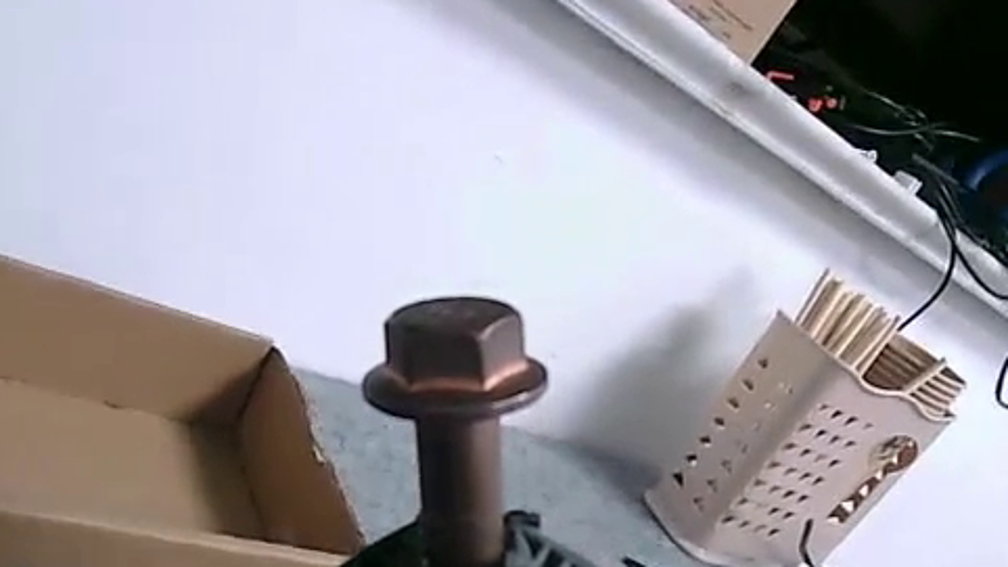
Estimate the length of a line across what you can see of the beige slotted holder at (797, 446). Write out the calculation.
Physical size ≈ 19.0 cm
Edges: (719, 564), (875, 352)
Size in pixels = sqrt((875 - 719)^2 + (564 - 352)^2) = 263 px
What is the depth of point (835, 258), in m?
0.700
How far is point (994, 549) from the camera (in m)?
1.026
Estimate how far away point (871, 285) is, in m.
0.737
